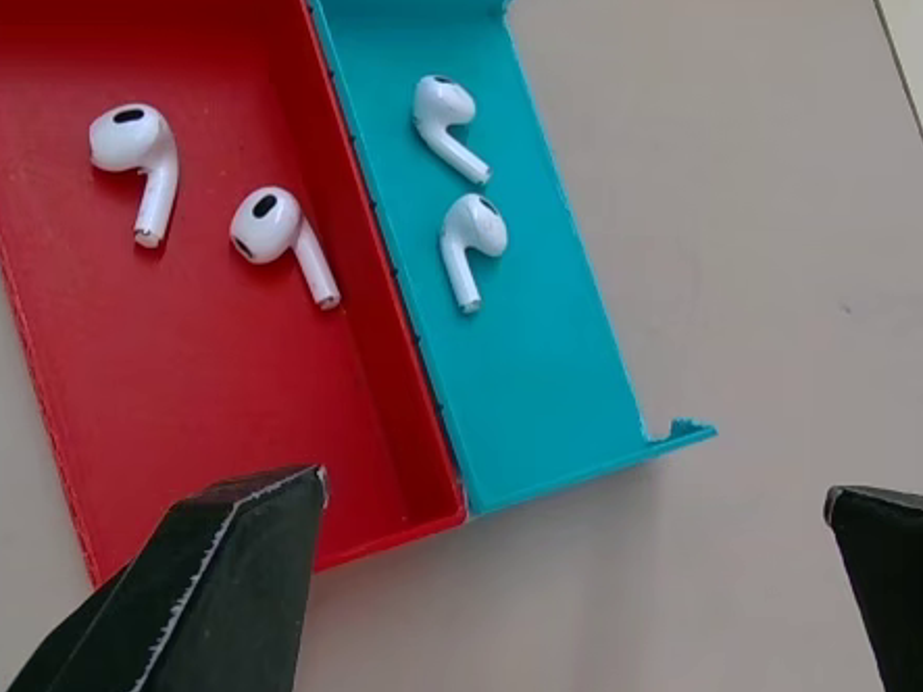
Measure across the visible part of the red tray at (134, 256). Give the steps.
Actual size ≈ 7.9 cm
Opposite edges: (8, 296), (362, 185)
Size in pixels = √((362 − 8)² + (296 − 185)²) = 371 px
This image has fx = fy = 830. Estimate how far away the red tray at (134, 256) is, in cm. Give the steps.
Distance from the camera = focal length × actual size ÷ size in pixels = 830 × 7.9 ÷ 371 = 17.7 cm
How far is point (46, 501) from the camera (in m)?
0.17
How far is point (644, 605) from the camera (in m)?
0.23
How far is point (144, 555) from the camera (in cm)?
7.0
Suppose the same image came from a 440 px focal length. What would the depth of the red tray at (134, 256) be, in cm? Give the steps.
Distance from the camera = focal length × actual size ÷ size in pixels = 440 × 7.9 ÷ 371 = 9.4 cm
